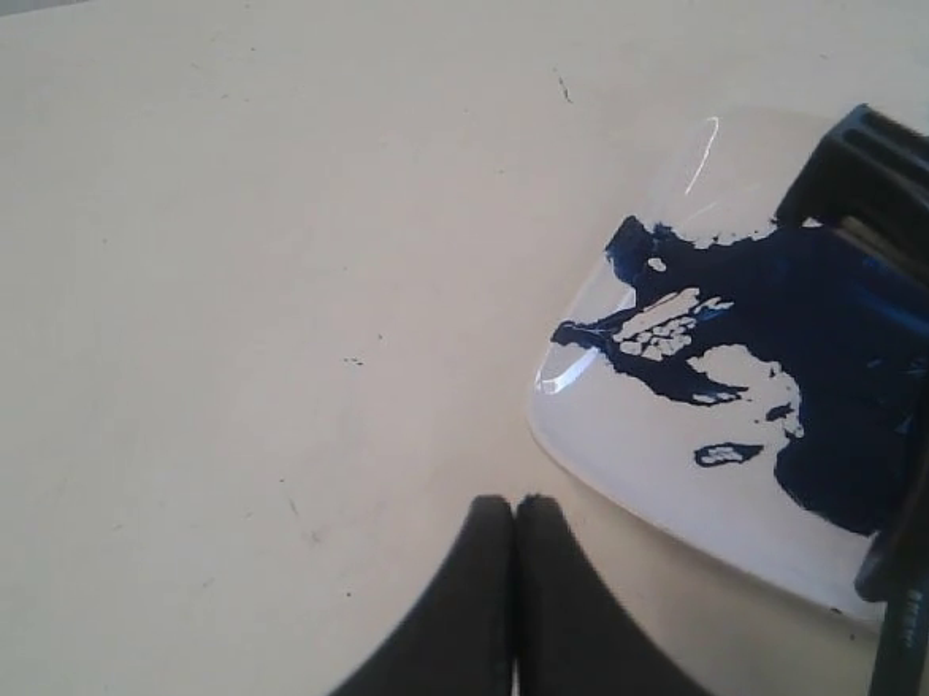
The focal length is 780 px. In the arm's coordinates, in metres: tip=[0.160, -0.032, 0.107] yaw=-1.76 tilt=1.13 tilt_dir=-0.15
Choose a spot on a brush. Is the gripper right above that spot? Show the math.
Brush: pixel (894, 665)
Going straight down, the gripper lands: below the picture
Offset right in the picture: about 0.097 m
Offset up in the picture: about 0.028 m
Picture right, in the arm's axes = (cos(yaw), sin(yaw)) = (cos(-1.76), sin(-1.76)) = (-0.188, -0.982)
Picture up, in the arm's axes = (-sin(yaw), cos(yaw)) = (0.982, -0.188)
Move = offset right * picture right + offset up * picture up = 0.097 * (-0.188, -0.982) + 0.028 * (0.982, -0.188) = (0.009, -0.101) m
Target = tip + move = (0.160, -0.032) + (0.009, -0.101) = (0.169, -0.133) m
Distance to move = sqrt(0.009^2 + (-0.101)^2) = 0.101 m
Lined up (within 0.02 m)? 0.101 >= 0.02, so no
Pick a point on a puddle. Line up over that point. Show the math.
Puddle: pixel (841, 365)
Going straight down, the gripper lands: below the picture
Offset right in the picture: about 0.113 m
Offset up in the picture: about 0.137 m
Picture right, in the arm's axes = (cos(yaw), sin(yaw)) = (cos(-1.76), sin(-1.76)) = (-0.188, -0.982)
Picture up, in the arm's axes = (-sin(yaw), cos(yaw)) = (0.982, -0.188)
Move = offset right * picture right + offset up * picture up = 0.113 * (-0.188, -0.982) + 0.137 * (0.982, -0.188) = (0.113, -0.137) m
Target = tip + move = (0.160, -0.032) + (0.113, -0.137) = (0.273, -0.169) m
Distance to move = sqrt(0.113^2 + (-0.137)^2) = 0.178 m
Lined up before the move (within 0.02 m)? 0.178 >= 0.02, so no
